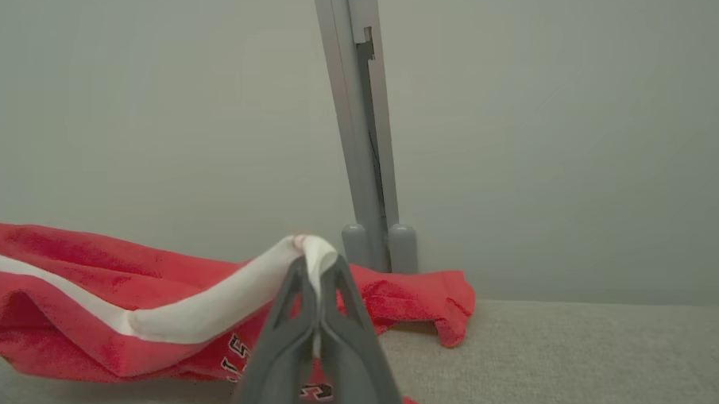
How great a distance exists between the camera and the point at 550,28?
16.49 inches

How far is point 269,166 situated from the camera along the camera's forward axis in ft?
1.853

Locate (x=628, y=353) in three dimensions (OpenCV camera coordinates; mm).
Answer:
(152, 87, 233)

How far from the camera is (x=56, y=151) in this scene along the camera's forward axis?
0.636m

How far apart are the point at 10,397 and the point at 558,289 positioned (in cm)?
61.4

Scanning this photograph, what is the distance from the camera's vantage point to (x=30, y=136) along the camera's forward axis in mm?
632

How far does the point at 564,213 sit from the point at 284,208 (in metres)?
0.374

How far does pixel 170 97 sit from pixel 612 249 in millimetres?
620

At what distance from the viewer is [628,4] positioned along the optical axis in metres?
0.397

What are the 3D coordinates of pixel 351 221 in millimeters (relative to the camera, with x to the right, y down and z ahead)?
(-13, 30, 585)

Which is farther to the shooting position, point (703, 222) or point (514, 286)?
point (514, 286)

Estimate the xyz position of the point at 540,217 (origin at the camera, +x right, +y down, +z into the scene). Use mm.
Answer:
(223, 21, 517)

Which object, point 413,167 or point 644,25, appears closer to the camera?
point 644,25

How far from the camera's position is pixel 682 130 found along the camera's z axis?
43.8 centimetres

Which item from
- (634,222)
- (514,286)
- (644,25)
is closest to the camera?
(644,25)

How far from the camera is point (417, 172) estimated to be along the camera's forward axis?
0.525 meters

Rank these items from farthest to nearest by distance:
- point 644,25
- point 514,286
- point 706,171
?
1. point 514,286
2. point 706,171
3. point 644,25

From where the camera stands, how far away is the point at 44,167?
2.174ft

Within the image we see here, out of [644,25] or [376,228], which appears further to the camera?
[376,228]

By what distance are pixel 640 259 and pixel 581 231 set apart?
8.0cm

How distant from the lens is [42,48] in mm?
545

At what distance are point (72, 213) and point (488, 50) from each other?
76.8 cm

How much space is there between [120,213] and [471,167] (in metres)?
0.607
